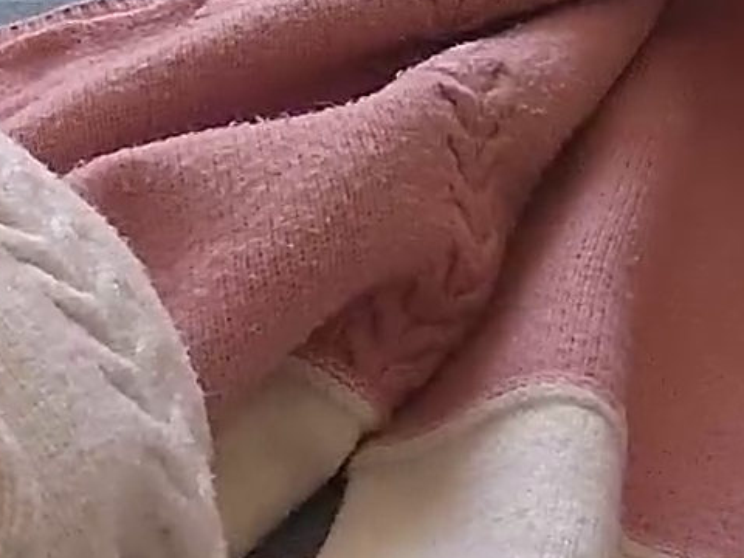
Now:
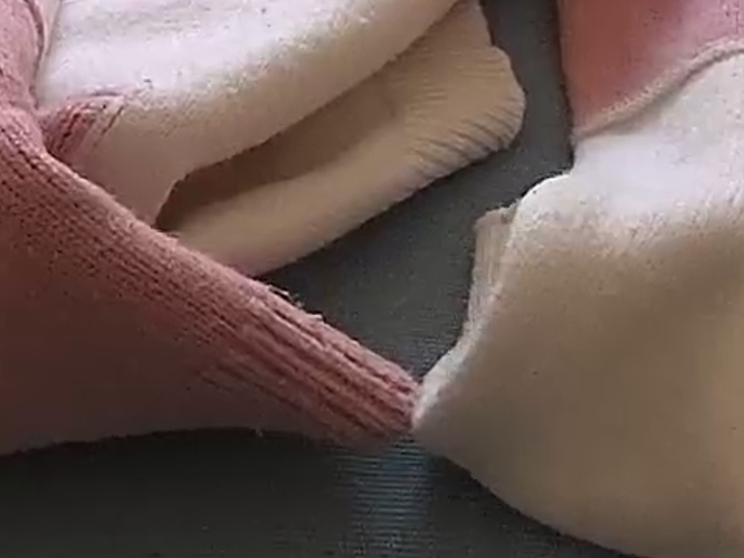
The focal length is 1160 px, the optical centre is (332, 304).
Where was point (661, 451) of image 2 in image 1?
out of view
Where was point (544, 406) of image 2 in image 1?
out of view
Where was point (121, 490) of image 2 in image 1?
out of view
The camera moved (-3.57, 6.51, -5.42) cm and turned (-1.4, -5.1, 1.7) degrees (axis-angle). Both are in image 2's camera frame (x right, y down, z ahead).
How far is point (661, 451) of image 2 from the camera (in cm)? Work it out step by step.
Match in image 1: out of view, so can't triangulate
Depth by eye ≈ 18.9 cm
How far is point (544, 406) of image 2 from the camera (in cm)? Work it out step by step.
Match in image 1: out of view, so can't triangulate
Depth by eye ≈ 19.0 cm
